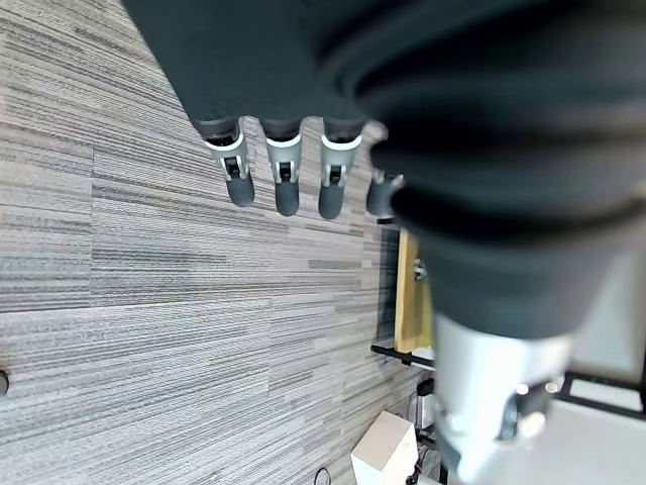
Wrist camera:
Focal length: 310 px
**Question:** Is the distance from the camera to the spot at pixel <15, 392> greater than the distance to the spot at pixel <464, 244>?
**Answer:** yep

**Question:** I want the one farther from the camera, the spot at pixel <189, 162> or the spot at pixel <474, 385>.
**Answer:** The more distant is the spot at pixel <189, 162>.

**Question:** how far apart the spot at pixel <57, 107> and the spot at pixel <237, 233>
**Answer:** approx 39.5 cm

